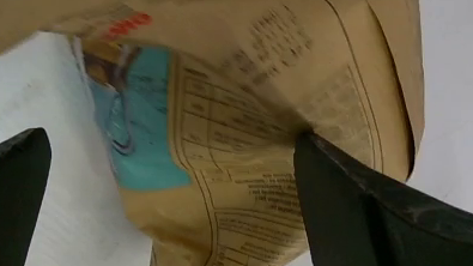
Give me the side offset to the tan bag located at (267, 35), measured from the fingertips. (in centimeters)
Right by 2.8cm
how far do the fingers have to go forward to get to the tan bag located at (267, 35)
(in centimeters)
1.5cm
